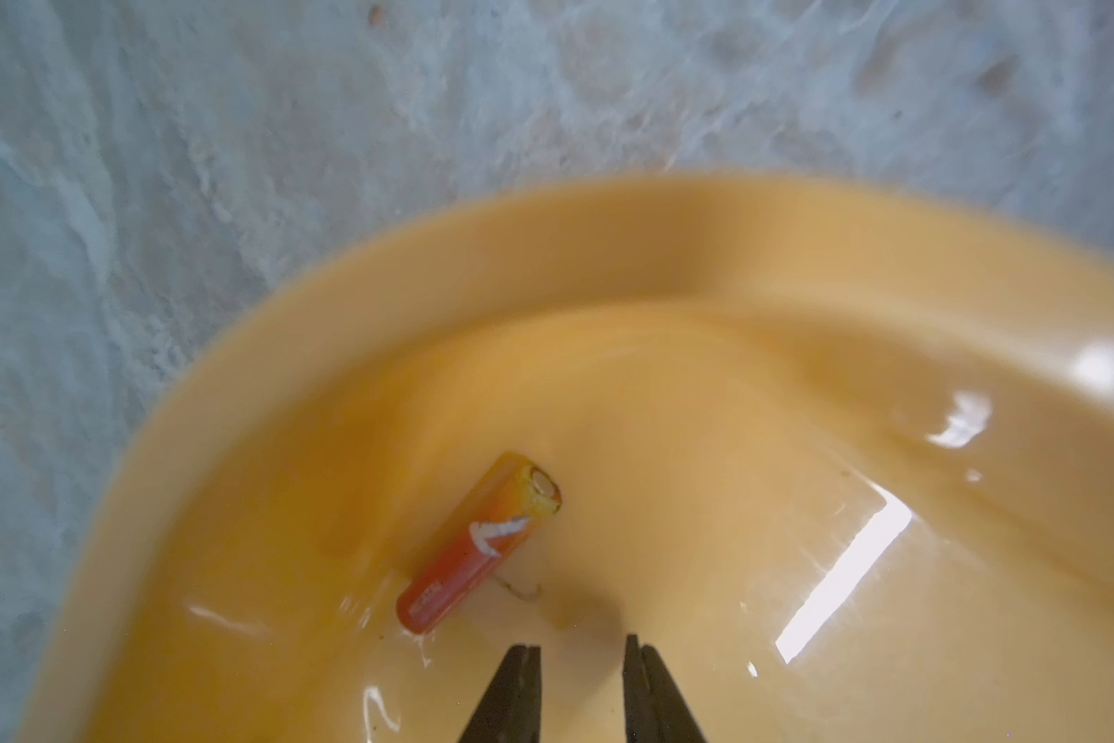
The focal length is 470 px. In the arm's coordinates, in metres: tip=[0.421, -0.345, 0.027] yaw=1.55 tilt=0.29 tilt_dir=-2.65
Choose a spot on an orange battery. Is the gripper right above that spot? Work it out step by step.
Orange battery: pixel (511, 501)
Where the gripper would land: (592, 626)
Gap right in the picture: about -0.017 m
Gap up in the picture: about 0.027 m
Picture right, in the arm's axes = (cos(yaw), sin(yaw)) = (cos(1.55), sin(1.55)) = (0.021, 1.000)
Picture up, in the arm's axes = (-sin(yaw), cos(yaw)) = (-1.000, 0.021)
Move = gap right * picture right + gap up * picture up = -0.017 * (0.021, 1.000) + 0.027 * (-1.000, 0.021) = (-0.027, -0.016) m
Goal = tip + move = (0.421, -0.345) + (-0.027, -0.016) = (0.394, -0.361) m
Length of the move = sqrt((-0.027)^2 + (-0.016)^2) = 0.031 m
Lined up (within 0.02 m)? 0.031 >= 0.02, so no
